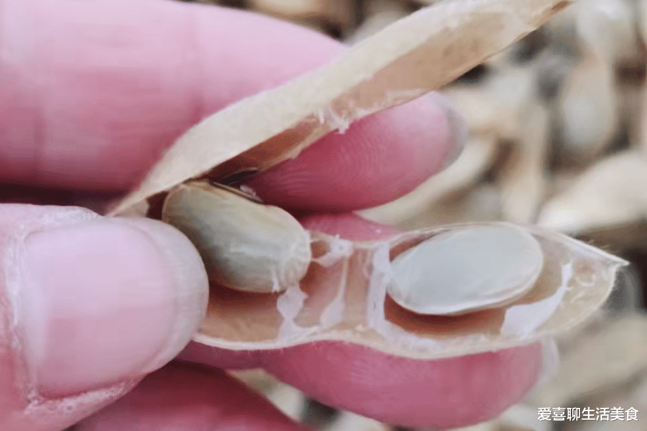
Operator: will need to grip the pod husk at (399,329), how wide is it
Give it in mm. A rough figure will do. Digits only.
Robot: 9
